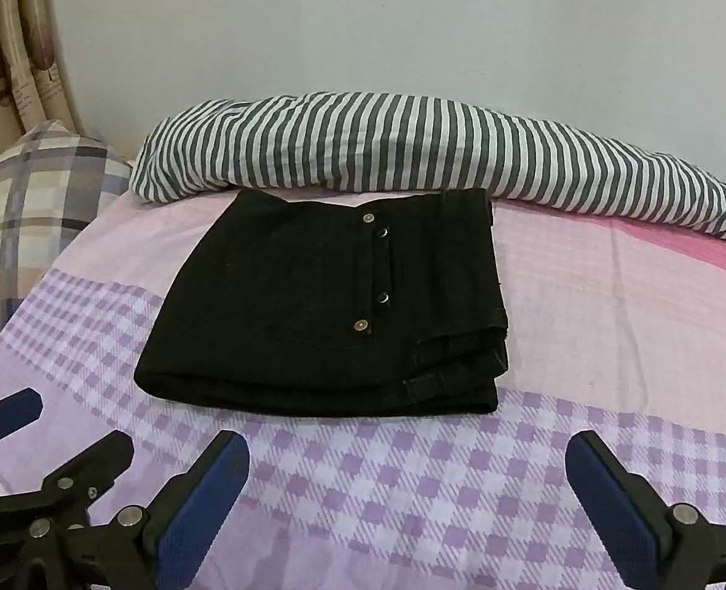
How far back from the lens is point column 520, row 561? No need to be exact. Don't use digits.
sixteen centimetres
Q: distance between point column 520, row 561 and point column 624, row 512? No need to be exact. Don't use digits.
fourteen centimetres
Give me the range from the camera to point column 225, row 471. No need to be exact. Don't use digits.
nine centimetres
Range to point column 624, row 512? No need to be exact. Don't use digits.
six centimetres
Distance from camera: which is greater, point column 701, row 364 or point column 699, row 491?
point column 701, row 364
Give me the range from the camera to point column 676, row 385. No need to be exact. Don't use digits.
twenty-two centimetres
What distance is there between point column 701, row 364 and point column 699, row 491? No need to be exact. Don't use digits.
thirteen centimetres
Estimate how far from the lens point column 615, row 133 is. No need to be exact. Don't use digits.
forty-four centimetres
